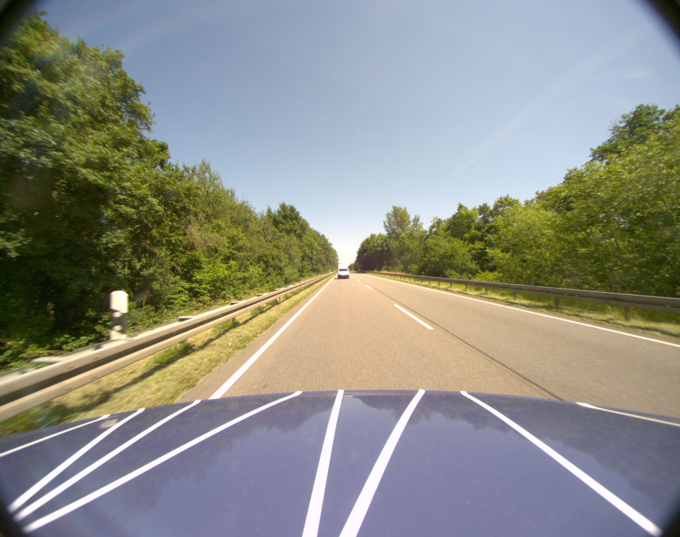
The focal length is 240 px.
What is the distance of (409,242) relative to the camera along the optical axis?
57663 millimetres

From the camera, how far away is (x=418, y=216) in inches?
3081

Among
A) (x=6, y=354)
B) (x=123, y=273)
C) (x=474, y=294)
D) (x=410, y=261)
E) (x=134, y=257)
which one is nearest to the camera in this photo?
(x=6, y=354)

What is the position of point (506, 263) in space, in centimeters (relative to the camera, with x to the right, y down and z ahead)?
(1165, -54, 1683)

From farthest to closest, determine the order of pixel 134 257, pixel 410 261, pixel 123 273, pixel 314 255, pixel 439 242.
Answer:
1. pixel 410 261
2. pixel 314 255
3. pixel 439 242
4. pixel 134 257
5. pixel 123 273

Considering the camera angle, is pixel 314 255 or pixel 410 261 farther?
pixel 410 261

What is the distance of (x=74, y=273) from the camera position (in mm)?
6282

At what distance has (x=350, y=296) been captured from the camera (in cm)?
1400

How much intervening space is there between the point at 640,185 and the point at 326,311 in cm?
1147

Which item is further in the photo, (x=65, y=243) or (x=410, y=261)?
(x=410, y=261)

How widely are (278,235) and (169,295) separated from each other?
18470 mm

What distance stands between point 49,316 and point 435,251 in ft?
95.1

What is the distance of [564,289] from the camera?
1209 centimetres

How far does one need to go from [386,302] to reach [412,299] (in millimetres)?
1665

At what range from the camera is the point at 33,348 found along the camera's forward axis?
5.87m

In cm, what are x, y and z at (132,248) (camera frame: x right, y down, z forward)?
(-679, -72, 776)

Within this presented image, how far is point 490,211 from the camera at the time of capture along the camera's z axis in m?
29.5

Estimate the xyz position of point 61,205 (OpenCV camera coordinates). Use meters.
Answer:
(-5.72, -1.34, 4.88)

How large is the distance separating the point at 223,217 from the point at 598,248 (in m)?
20.5

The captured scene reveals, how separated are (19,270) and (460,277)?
91.4 feet

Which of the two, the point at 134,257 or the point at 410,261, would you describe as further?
the point at 410,261

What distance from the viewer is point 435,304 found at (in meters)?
10.3

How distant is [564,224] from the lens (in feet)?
39.6
